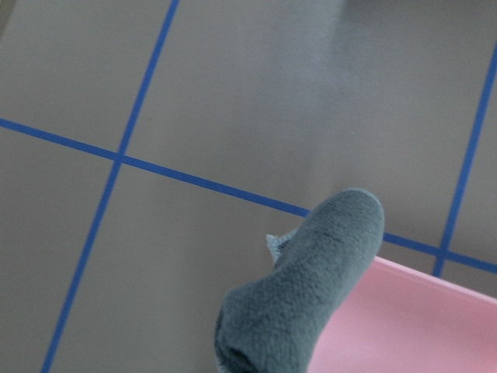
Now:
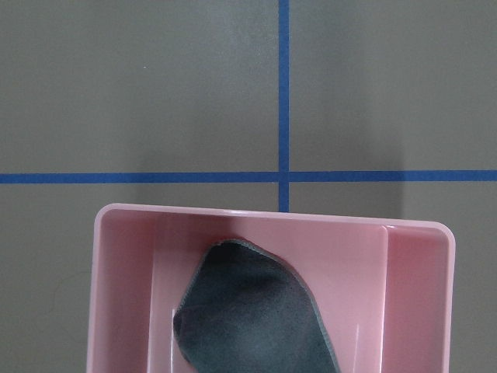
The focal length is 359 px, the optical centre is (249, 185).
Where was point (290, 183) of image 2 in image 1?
[446, 260]
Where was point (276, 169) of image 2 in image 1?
[438, 246]
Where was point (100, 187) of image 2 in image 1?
[289, 216]
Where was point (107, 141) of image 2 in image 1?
[306, 181]
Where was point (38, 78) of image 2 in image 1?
[263, 114]
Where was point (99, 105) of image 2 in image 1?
[308, 151]
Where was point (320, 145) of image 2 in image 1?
[480, 238]
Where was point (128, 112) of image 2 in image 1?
[330, 163]
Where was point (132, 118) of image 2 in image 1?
[332, 169]
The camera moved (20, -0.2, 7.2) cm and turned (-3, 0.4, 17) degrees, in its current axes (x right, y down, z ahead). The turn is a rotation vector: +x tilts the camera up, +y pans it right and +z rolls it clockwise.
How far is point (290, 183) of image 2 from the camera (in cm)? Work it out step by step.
Match in image 1: (446, 260)
Lens distortion: small
With the camera's turn undone = (446, 260) rotated by (3, -0.4, -17) degrees = (452, 181)
Parallax in x = 452 - 290 = 162 px
Pixels from centre = 452 - 249 = 203 px
Depth = (focal length * move right - pixels from centre * move ahead) / parallax = (359 * 20 - 203 * 7.2) / 162 = (7180 - 1461.6) / 162 = 5718.4 / 162 = 35.3 cm
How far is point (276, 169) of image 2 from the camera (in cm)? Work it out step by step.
Match in image 1: (438, 246)
Lens distortion: small
With the camera's turn undone = (438, 246) rotated by (3, -0.4, -17) degrees = (441, 170)
Parallax in x = 441 - 276 = 165 px
Pixels from centre = 441 - 249 = 192 px
Depth = (focal length * move right - pixels from centre * move ahead) / parallax = (359 * 20 - 192 * 7.2) / 165 = (7180 - 1382.4) / 165 = 5797.6 / 165 = 35.1 cm
